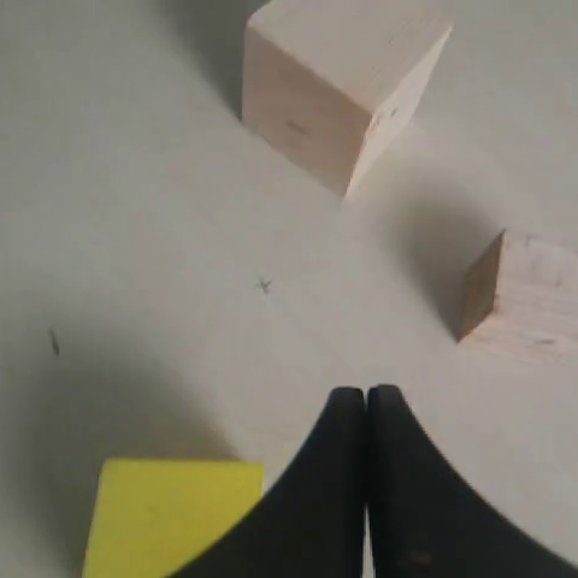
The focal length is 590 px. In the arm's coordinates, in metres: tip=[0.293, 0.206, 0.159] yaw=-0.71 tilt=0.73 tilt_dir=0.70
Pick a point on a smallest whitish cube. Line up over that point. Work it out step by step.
Smallest whitish cube: pixel (526, 288)
Spot straight below the gripper: (296, 465)
Offset right in the image ≈ 0.110 m
Offset up in the image ≈ 0.087 m
Image right, in the arm's axes = (cos(yaw), sin(yaw)) = (cos(-0.71), sin(-0.71)) = (0.758, -0.652)
Image up, in the arm's axes = (-sin(yaw), cos(yaw)) = (0.652, 0.758)
Move = offset right * image right + offset up * image up = 0.110 * (0.758, -0.652) + 0.087 * (0.652, 0.758) = (0.140, -0.006) m
New position = tip + move = (0.293, 0.206) + (0.140, -0.006) = (0.433, 0.200) m
Length of the move = sqrt(0.140^2 + (-0.006)^2) = 0.140 m
Lined up before moving (within 0.02 m)? 0.140 >= 0.02, so no
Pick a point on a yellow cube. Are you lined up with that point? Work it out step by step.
Yellow cube: pixel (163, 511)
Spot straight below the gripper: (296, 465)
Offset right in the image ≈ -0.052 m
Offset up in the image ≈ -0.019 m
Image right, in the arm's axes = (cos(yaw), sin(yaw)) = (cos(-0.71), sin(-0.71)) = (0.758, -0.652)
Image up, in the arm's axes = (-sin(yaw), cos(yaw)) = (0.652, 0.758)
Move = offset right * image right + offset up * image up = -0.052 * (0.758, -0.652) + (-0.019) * (0.652, 0.758) = (-0.052, 0.020) m
New position = tip + move = (0.293, 0.206) + (-0.052, 0.020) = (0.241, 0.226) m
Length of the move = sqrt((-0.052)^2 + 0.020^2) = 0.056 m
Lined up (within 0.02 m)? 0.056 >= 0.02, so no
